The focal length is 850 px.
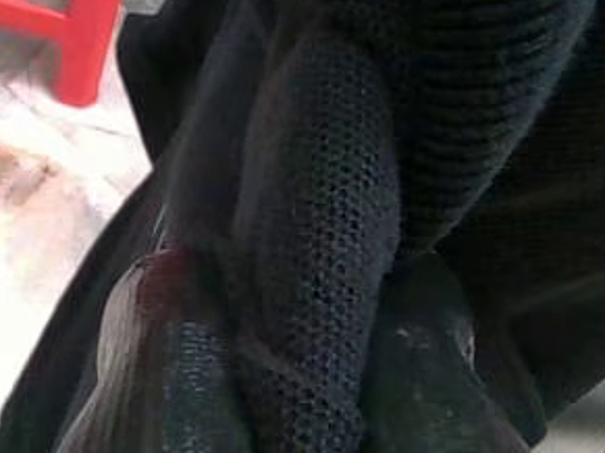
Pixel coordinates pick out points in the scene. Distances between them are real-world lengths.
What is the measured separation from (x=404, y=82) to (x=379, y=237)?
0.50 inches

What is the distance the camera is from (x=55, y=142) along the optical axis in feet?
3.52

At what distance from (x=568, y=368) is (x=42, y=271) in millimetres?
894

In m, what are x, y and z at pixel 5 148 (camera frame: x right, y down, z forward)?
(-0.374, -0.099, 1.022)

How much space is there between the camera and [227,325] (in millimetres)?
66

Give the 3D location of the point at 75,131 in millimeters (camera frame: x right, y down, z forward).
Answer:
(-304, -127, 1101)

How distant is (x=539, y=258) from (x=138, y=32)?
0.11 meters

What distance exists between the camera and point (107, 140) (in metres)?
1.12

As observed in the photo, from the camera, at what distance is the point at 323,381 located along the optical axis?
0.203 feet

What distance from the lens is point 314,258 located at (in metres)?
0.06

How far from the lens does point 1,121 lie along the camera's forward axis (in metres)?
1.04

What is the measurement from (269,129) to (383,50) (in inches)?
0.43

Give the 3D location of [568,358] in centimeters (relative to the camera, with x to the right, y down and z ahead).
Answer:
(4.0, 2.0, 13.1)

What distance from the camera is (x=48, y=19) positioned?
3.349 ft

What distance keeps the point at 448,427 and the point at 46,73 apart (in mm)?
1147

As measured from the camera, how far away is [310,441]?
0.198ft

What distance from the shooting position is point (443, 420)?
62mm
